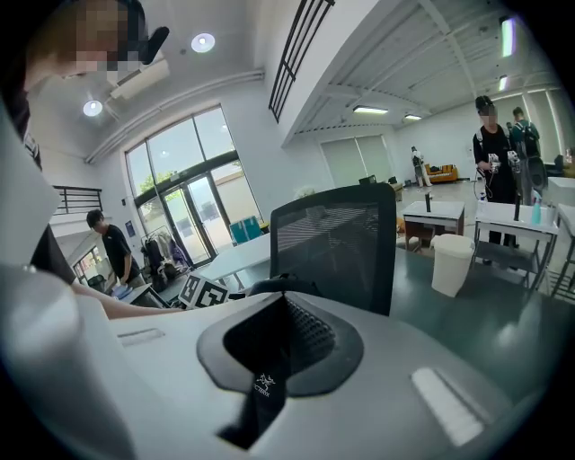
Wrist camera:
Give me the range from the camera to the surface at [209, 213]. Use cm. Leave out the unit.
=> 351
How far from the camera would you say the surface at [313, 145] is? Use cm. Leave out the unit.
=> 365
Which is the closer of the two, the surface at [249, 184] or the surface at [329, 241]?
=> surface at [329, 241]
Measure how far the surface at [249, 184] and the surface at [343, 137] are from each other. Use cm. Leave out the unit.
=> 342
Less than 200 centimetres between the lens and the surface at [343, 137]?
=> Nope.
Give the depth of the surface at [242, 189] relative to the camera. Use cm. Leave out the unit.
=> 363
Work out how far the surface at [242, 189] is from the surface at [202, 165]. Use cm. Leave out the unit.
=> 131
